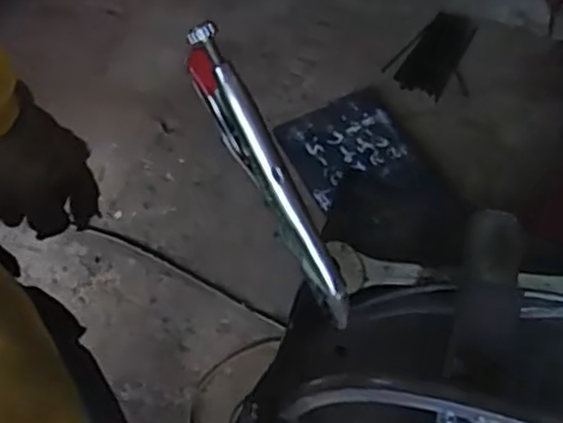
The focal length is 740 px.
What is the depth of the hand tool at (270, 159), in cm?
40.8
